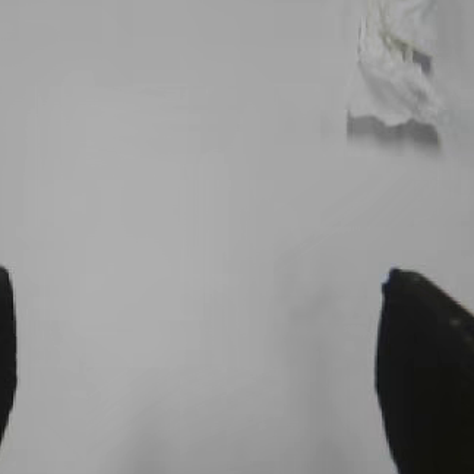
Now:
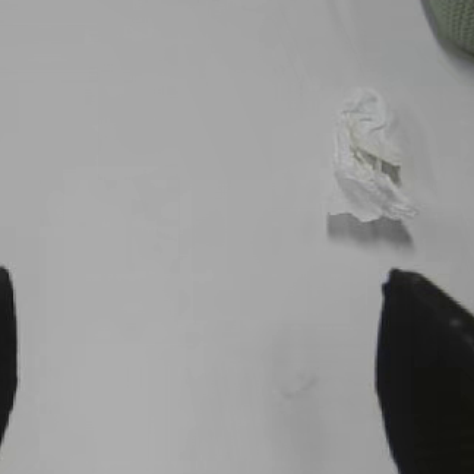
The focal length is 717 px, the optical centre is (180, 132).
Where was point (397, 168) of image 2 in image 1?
[430, 59]
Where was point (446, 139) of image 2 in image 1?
out of view
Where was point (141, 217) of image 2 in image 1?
[138, 113]
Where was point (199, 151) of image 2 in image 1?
[205, 33]
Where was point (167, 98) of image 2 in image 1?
out of view
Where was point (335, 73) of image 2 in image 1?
out of view
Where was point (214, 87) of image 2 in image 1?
out of view
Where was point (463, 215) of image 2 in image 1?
out of view
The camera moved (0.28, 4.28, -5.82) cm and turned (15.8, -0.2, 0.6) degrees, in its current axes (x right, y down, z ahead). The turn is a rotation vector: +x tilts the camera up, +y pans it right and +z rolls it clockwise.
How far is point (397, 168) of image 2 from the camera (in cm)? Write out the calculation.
Same point in image 1: (430, 59)
Lens distortion: small
With the camera's turn undone = (430, 59) rotated by (-15.8, 0.2, -0.6) degrees = (436, 256)
Parallax in y = 256 - 168 = 88 px
Pixels from centre = 256 - 132 = 124 px
Depth = (focal length * move down - pixels from centre * move ahead) / parallax = (717 * 4.28 - 124 * (-5.82)) / 88 = (3068.76 - (-721.68)) / 88 = 3790.44 / 88 = 43.1 cm
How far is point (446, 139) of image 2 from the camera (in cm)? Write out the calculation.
Same point in image 1: out of view, so can't triangulate
Estimated depth ≈ 46.3 cm
